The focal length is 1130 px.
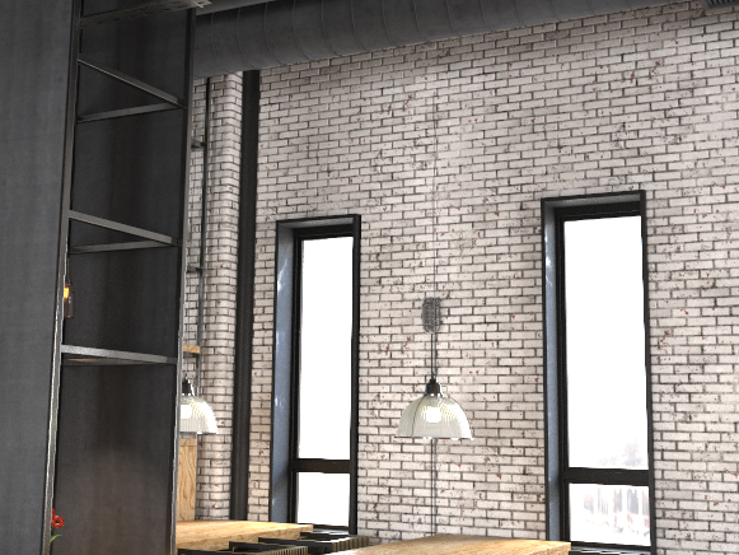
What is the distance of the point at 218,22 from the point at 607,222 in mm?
3435

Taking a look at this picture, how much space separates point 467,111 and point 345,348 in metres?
2.31

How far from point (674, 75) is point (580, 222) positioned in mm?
1345

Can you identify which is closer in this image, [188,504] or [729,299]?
[729,299]

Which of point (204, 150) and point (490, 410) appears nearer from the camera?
point (490, 410)

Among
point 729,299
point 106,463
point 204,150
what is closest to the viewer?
point 106,463

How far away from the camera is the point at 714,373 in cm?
827

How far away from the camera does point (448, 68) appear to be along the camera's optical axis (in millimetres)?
9510

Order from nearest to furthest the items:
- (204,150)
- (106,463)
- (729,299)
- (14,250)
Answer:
(14,250), (106,463), (729,299), (204,150)

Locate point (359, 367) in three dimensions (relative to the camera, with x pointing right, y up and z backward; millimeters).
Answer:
(-89, -753, -9540)

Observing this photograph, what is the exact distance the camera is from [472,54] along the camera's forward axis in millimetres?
9420

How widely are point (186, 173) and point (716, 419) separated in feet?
14.4

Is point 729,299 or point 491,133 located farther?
point 491,133

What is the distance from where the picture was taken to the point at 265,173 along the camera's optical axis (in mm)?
10171

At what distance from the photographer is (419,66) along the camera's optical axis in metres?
9.63

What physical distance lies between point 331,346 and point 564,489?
7.82ft

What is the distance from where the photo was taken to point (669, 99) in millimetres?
8652

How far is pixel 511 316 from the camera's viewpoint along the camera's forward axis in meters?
8.98

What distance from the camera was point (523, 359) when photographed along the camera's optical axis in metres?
8.91

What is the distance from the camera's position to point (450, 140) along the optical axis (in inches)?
370

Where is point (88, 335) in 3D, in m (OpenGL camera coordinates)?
(-1.56, -0.32, -6.18)

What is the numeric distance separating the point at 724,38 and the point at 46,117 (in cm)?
543

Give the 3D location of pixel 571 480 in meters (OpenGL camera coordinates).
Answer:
(1.56, -1.56, -8.88)
